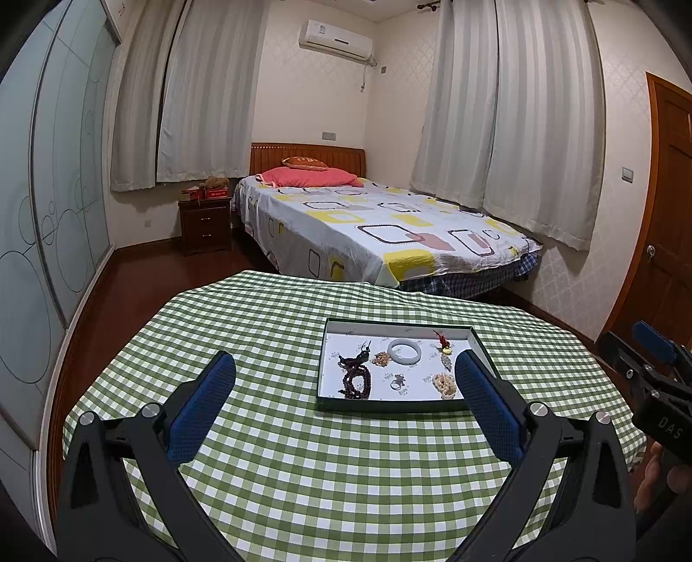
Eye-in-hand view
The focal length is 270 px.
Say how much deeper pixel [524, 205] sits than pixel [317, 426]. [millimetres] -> Roughly 1143 mm.
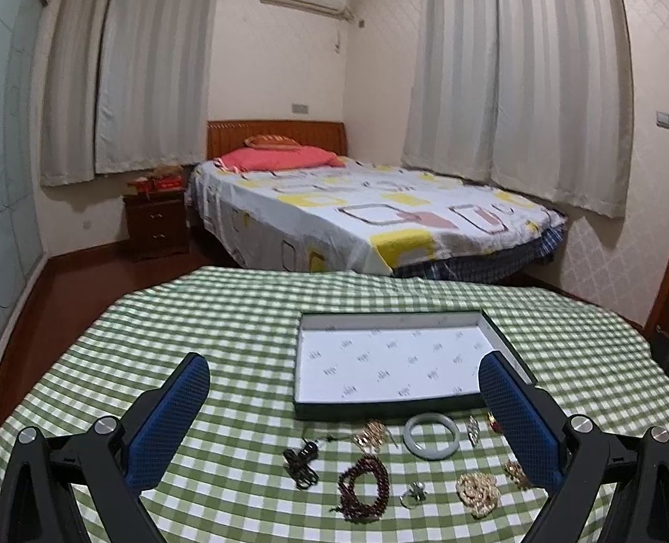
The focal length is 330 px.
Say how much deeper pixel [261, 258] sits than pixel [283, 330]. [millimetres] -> Roughly 809 mm.
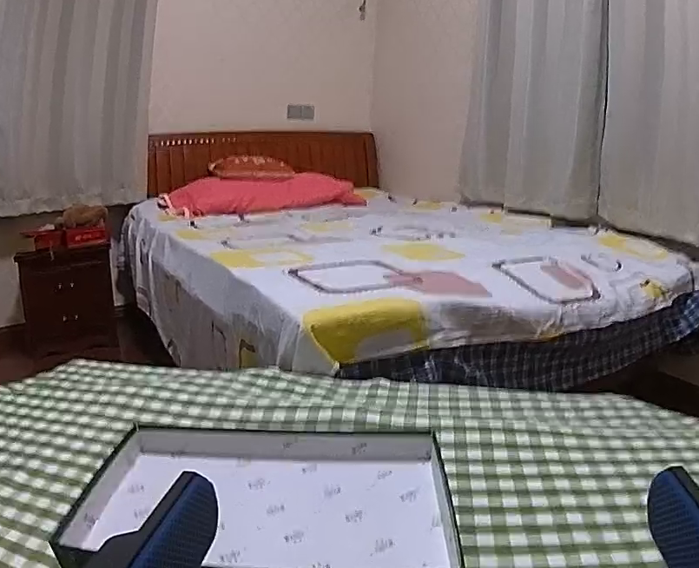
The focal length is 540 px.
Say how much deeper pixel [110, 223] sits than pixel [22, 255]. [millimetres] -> Roughly 494 mm.
